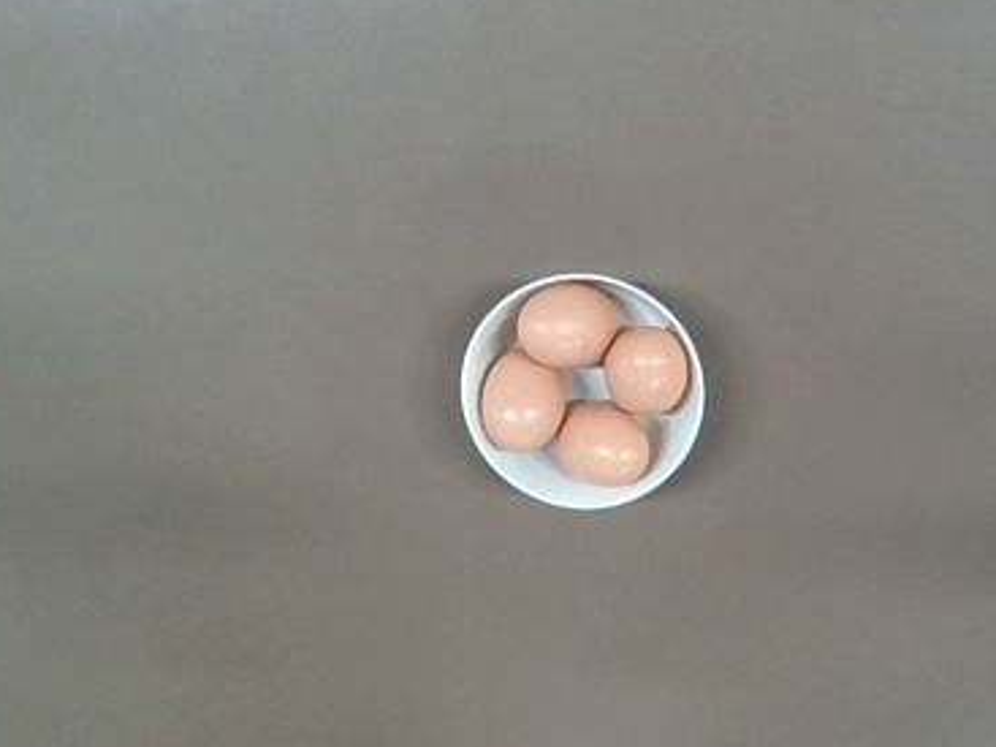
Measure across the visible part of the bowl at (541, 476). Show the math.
Physical size ≈ 12.1 cm
Edge pixels: (462, 391), (704, 391)
Size in pixels = 704 - 462 = 242 px
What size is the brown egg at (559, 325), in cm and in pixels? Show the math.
Physical size ≈ 4.7 cm
Edge pixels: (519, 325), (617, 325)
Size in pixels = 617 - 519 = 98 px
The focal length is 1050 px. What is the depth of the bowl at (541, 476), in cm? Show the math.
Distance from the camera = focal length × physical size / size in pixels = 1050 × 12.1 / 242 = 52.5 cm
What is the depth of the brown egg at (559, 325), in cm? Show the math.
Distance from the camera = focal length × physical size / size in pixels = 1050 × 4.7 / 98 = 50.4 cm
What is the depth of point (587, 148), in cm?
52.4
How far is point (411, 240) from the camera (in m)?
0.54
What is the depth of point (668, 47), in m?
0.51
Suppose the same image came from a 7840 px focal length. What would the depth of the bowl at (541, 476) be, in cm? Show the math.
Distance from the camera = focal length × physical size / size in pixels = 7840 × 12.1 / 242 = 392.0 cm
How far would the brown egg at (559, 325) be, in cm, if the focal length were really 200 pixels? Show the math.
Distance from the camera = focal length × physical size / size in pixels = 200 × 4.7 / 98 = 9.6 cm
